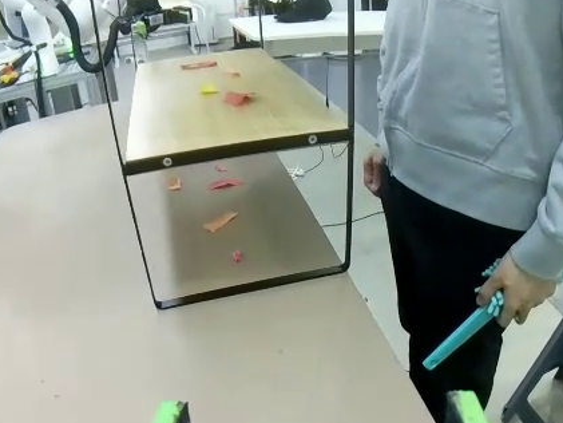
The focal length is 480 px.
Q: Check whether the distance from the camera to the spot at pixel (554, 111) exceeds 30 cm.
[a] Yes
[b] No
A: [a] Yes
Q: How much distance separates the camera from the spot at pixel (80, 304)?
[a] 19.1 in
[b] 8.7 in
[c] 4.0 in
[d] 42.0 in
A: [a] 19.1 in
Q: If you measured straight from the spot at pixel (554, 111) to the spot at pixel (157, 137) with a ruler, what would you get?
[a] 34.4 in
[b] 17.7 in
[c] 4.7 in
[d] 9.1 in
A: [b] 17.7 in
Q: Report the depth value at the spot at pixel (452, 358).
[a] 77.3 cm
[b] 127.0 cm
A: [a] 77.3 cm
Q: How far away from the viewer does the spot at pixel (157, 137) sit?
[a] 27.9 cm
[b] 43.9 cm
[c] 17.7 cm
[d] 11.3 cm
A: [b] 43.9 cm
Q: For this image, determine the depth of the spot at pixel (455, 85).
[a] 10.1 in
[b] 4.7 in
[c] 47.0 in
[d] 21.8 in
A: [d] 21.8 in
